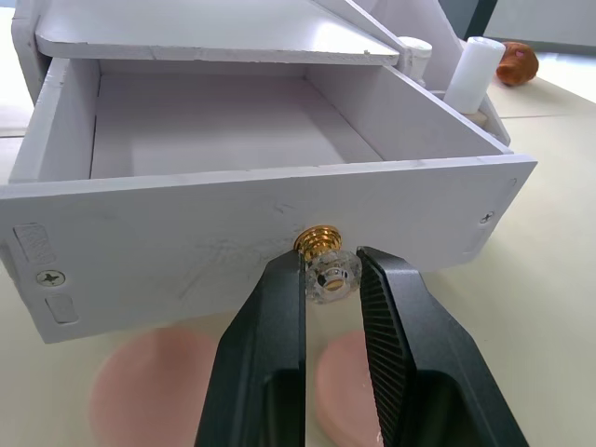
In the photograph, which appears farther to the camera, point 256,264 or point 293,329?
point 256,264

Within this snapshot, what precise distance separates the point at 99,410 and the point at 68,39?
0.148 metres

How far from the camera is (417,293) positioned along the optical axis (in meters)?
0.071

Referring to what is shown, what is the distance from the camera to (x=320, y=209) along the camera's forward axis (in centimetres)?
9.9

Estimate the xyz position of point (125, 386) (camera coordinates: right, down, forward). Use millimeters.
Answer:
(-78, 74, 162)

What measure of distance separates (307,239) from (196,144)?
10.6cm

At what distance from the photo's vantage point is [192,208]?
3.43 inches

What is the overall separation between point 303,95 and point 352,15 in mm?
56

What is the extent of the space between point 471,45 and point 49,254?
240 mm

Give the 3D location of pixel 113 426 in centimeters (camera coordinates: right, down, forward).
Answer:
(-7.7, 8.6, 15.0)

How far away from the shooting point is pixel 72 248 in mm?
84

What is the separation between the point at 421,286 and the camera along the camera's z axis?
0.074 metres

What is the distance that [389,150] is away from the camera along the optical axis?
0.187 m

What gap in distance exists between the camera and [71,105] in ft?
0.405

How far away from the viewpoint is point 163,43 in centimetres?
13.9

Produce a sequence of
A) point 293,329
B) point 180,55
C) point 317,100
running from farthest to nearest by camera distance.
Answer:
point 317,100 > point 180,55 > point 293,329

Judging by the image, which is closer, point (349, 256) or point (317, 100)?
point (349, 256)

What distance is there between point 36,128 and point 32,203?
3.3 centimetres

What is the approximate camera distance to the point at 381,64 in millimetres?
180

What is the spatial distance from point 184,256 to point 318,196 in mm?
39

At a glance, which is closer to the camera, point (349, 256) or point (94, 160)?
point (349, 256)

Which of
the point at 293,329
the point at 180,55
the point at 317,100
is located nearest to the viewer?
the point at 293,329

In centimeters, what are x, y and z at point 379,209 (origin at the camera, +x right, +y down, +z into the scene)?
(2.4, -0.3, 10.8)
